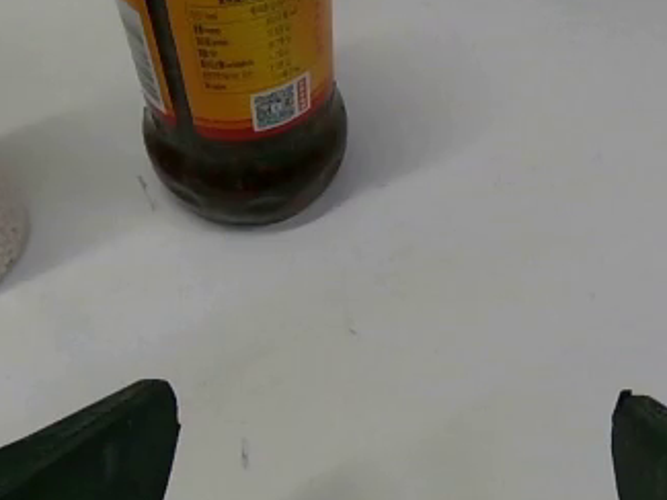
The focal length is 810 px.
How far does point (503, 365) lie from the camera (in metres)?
0.24

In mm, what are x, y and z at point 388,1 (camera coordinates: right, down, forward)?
(24, -102, 341)

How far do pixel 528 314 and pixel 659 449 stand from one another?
137mm

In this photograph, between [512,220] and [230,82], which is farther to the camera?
[512,220]

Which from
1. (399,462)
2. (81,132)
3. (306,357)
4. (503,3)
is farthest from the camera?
(503,3)

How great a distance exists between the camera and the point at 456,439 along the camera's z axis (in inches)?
8.91

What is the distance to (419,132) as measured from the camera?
0.975 feet

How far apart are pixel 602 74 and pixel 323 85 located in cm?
13.1

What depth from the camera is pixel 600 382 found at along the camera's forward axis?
0.24m

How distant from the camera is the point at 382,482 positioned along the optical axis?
21.9cm

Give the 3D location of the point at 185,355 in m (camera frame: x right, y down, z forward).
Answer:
(-0.044, 0.032, 0.245)

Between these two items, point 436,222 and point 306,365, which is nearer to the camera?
point 306,365

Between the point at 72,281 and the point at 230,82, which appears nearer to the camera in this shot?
the point at 230,82

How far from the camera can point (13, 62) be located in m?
0.32

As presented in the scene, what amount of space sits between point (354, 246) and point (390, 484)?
82 millimetres

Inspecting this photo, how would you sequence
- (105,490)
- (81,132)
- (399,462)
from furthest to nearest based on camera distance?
(81,132) → (399,462) → (105,490)

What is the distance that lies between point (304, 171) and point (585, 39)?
144mm

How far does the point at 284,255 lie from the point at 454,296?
5.7cm

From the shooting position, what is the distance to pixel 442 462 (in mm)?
222

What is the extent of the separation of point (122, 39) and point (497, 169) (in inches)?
6.04

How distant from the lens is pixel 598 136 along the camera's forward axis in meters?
0.29

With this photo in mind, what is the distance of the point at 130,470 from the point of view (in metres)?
0.13

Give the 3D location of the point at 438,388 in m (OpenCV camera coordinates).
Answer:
(0.031, 0.041, 0.236)
